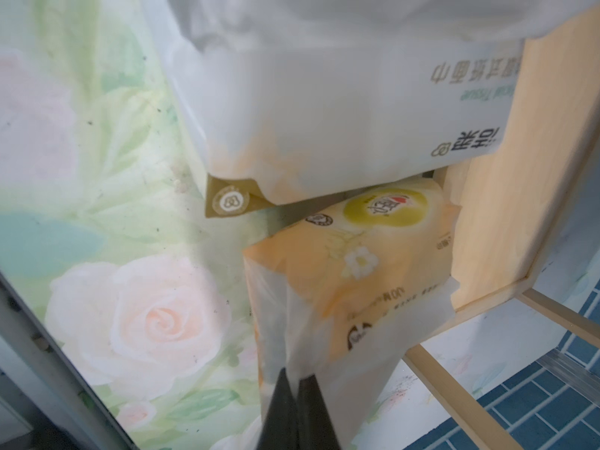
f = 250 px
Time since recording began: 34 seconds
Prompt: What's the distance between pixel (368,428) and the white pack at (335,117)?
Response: 36.8 cm

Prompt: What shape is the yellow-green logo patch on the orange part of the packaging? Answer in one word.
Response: Oval

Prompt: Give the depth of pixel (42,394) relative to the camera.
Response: 12.6 cm

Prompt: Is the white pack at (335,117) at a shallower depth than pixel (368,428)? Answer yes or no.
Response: yes

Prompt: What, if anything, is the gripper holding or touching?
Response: The gripper's tips appear to be touching the wrapper of the orange and white pack.

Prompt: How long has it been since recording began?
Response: It has been 34 seconds since recording began.

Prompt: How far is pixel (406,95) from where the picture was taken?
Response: 8.5 cm

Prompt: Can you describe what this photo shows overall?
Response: Two plastic-wrapped packs of tissues, one mostly white and one orange and white, lie on a surface printed with pink flowers and green leaves. A wooden frame or tray is on the right, with some blue tiles in the lower right corner. Dark gripper tips reach in from the bottom edge.

